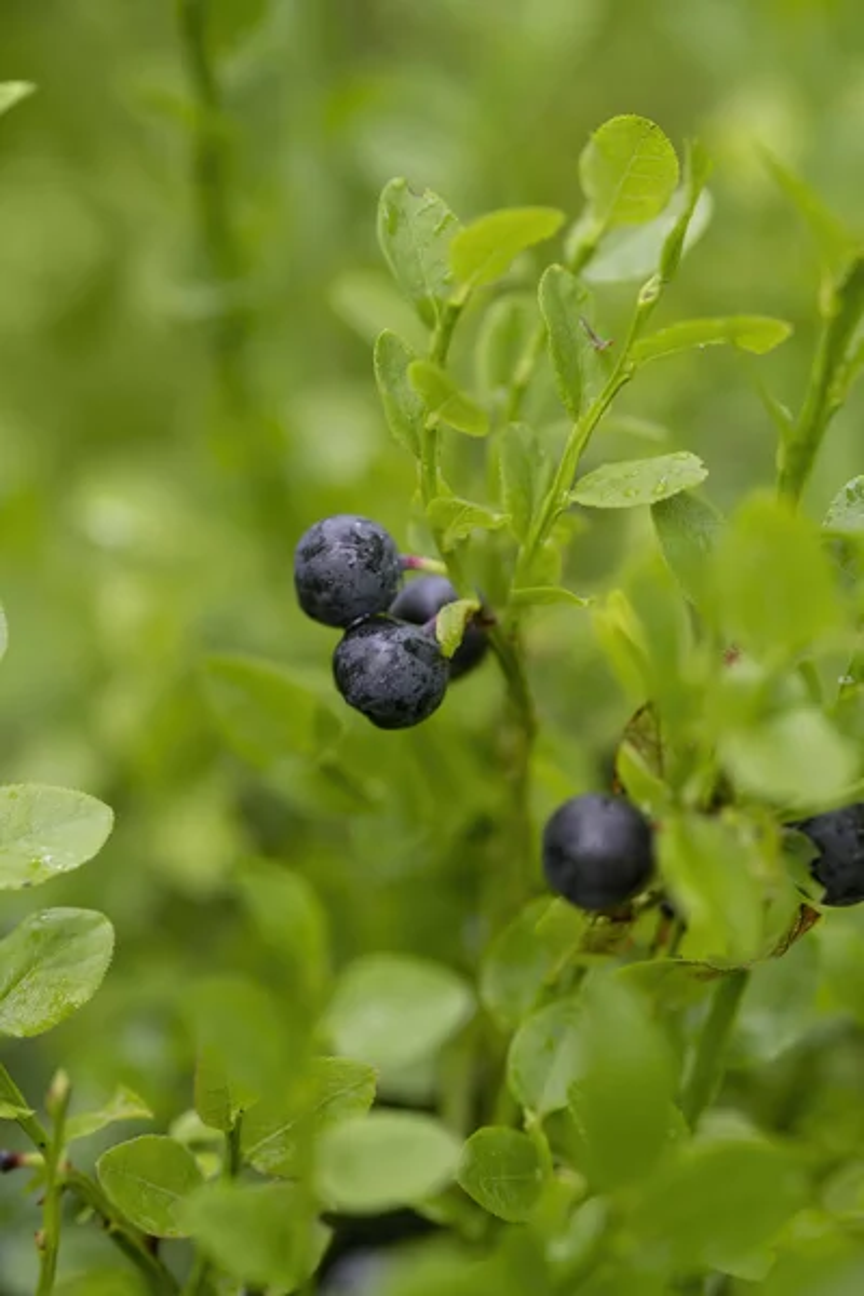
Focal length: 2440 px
estimated depth of the cluster of blueberry near <381, 621> (cm): 17.5
width of the green stem near <713, 1046> (cm): 0.2
camera range to the green stem near <713, 1046> (cm): 17.7
camera depth of the blueberry near <597, 852> (cm): 16.0
